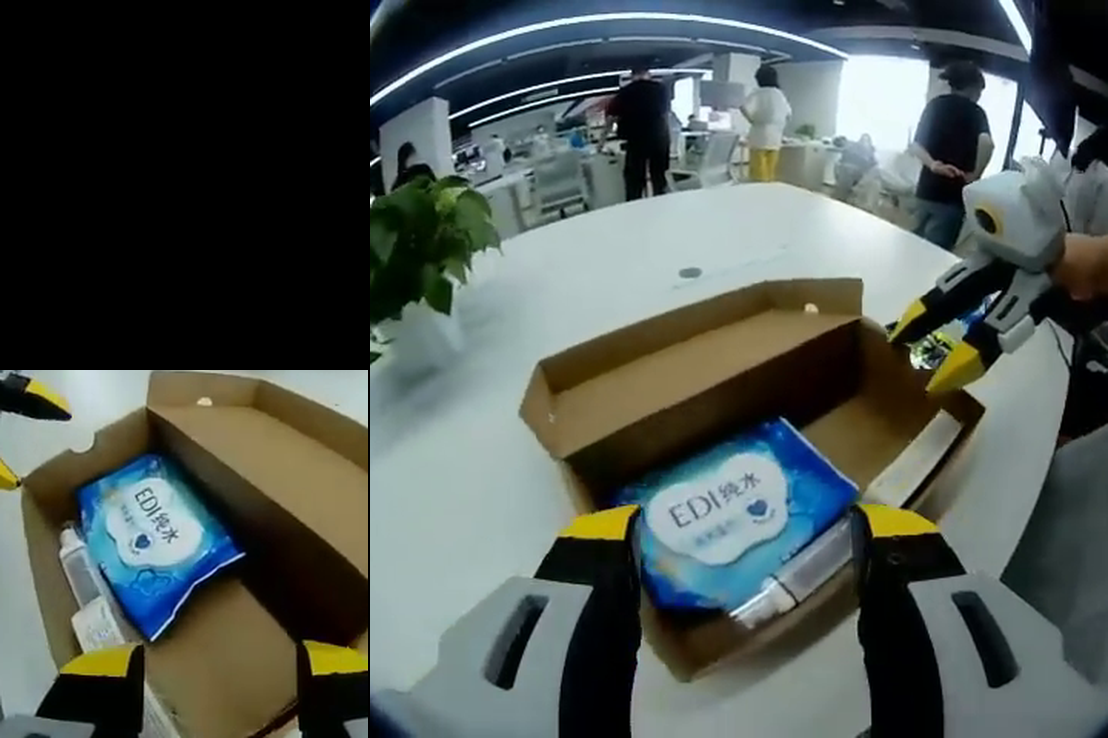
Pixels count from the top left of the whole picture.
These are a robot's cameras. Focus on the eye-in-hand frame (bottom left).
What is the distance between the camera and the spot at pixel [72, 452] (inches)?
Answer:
11.4 in
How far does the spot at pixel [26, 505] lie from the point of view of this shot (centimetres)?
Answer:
26.8 cm
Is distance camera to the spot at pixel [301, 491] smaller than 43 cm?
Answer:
Yes
